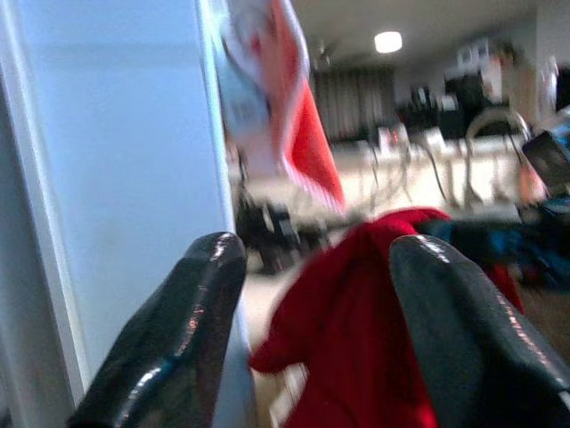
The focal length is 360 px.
The spot at pixel (x=44, y=257) — depth, in mm?
Answer: 209
For my depth test, please say which of the spot at pixel (x=109, y=220) and the spot at pixel (x=459, y=259) is the farther object.
Answer: spot at pixel (x=109, y=220)
the depth at the spot at pixel (x=463, y=334), in mm?
Answer: 64
